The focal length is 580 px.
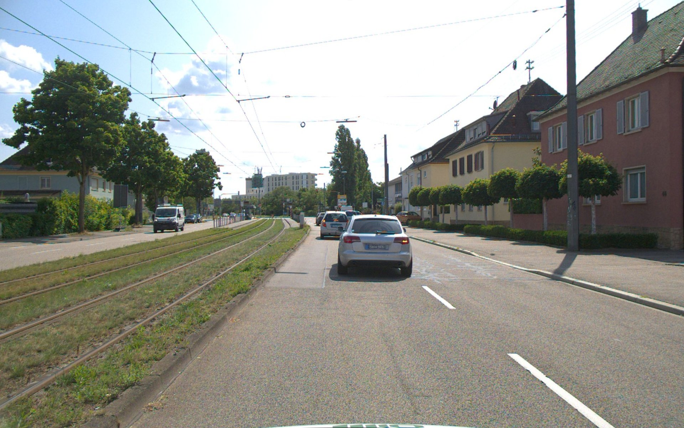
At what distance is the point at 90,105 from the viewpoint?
39.4 metres

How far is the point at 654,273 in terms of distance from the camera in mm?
13860

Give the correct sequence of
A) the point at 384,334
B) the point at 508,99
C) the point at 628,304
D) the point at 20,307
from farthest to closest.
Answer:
1. the point at 508,99
2. the point at 628,304
3. the point at 20,307
4. the point at 384,334

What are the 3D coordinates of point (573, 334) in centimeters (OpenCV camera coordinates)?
(292, 153, 744)

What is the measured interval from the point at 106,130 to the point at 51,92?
4193 millimetres

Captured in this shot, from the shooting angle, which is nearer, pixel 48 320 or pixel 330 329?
pixel 330 329

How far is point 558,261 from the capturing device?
17.9 m

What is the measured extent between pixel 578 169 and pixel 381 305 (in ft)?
50.7

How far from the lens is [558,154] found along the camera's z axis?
106ft

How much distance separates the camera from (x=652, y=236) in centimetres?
2205

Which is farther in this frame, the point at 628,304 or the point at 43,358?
the point at 628,304

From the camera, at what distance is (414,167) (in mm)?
72262

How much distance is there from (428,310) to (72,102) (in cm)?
3723

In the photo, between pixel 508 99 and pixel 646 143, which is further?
pixel 508 99

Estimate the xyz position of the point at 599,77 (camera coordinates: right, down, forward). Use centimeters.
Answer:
(1330, -666, 3034)

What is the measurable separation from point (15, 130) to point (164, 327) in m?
40.1

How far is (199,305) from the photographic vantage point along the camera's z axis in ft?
29.7

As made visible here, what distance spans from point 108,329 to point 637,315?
7.76 metres

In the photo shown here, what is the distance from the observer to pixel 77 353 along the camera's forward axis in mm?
6315

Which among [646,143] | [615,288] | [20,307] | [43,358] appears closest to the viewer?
[43,358]

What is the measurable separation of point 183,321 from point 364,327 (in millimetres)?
2447

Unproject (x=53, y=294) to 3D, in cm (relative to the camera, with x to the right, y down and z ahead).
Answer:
(-555, 150, 1086)

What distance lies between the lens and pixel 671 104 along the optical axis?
22163mm
